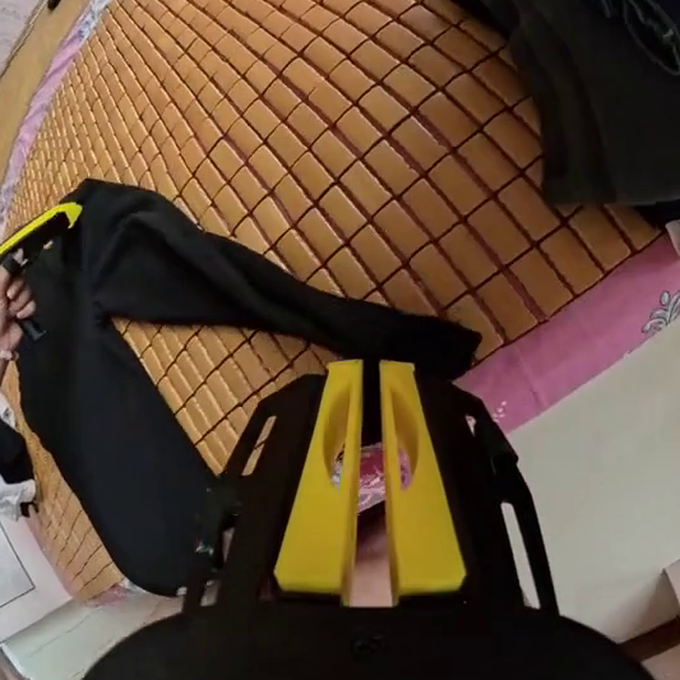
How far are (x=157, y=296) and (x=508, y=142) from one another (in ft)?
1.000

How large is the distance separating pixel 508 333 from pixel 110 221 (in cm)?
38.5

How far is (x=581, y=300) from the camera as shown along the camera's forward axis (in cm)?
16.4

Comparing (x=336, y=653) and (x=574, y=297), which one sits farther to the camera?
(x=574, y=297)

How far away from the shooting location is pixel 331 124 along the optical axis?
0.217 m

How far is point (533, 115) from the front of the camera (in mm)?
161

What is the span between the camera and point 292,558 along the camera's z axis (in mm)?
60

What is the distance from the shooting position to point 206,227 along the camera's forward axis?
280 millimetres

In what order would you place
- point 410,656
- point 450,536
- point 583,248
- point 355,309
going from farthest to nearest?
point 355,309
point 583,248
point 450,536
point 410,656

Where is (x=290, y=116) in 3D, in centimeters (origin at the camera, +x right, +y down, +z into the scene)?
(-3.8, -16.0, 23.0)

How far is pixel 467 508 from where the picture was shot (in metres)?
0.066

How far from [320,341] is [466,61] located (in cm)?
20.1

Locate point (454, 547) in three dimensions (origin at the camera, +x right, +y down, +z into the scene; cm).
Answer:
(2.1, 4.0, 5.9)

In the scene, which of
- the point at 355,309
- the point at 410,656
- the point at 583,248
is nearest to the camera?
the point at 410,656

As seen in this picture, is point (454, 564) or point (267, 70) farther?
point (267, 70)

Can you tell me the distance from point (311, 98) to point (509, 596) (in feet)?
0.918

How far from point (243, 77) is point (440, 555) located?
333 mm

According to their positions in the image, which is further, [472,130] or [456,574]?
[472,130]

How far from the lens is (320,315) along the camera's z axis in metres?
0.230

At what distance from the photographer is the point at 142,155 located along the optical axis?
1.028 ft

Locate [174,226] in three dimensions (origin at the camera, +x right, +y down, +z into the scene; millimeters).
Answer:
(-142, -97, 283)

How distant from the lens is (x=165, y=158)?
0.296 metres

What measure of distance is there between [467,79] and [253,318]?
21.4 centimetres
